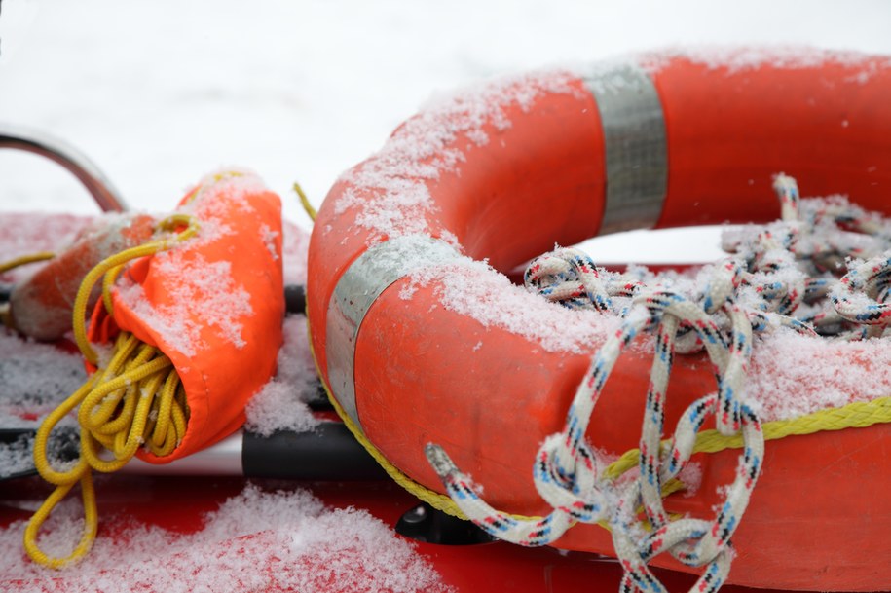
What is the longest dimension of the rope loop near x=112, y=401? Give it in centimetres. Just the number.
27.5
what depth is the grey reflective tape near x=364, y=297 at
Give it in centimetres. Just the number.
94.3
